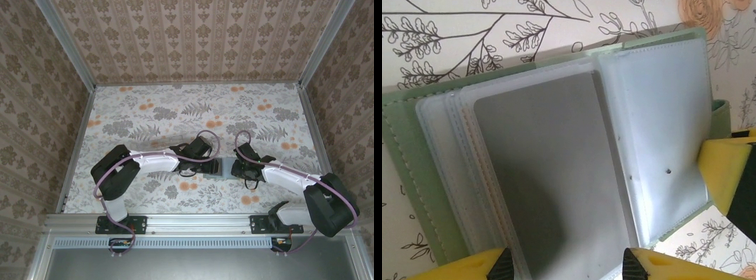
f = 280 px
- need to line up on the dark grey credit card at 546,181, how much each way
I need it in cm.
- left: 0.8cm / up: 1.9cm
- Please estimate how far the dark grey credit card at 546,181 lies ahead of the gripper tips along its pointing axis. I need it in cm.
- 2.0cm
